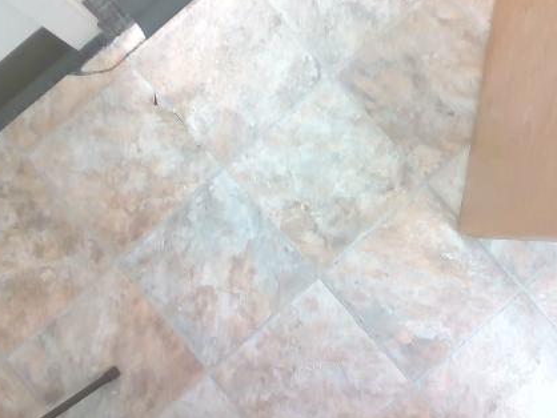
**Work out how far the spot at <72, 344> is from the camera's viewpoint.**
~119 centimeters.

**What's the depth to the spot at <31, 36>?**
~117 centimeters.

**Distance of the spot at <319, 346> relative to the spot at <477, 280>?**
~24 centimeters.

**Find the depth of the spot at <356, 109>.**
~117 centimeters.

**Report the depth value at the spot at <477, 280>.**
~114 centimeters.

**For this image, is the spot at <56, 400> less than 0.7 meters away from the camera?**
No.

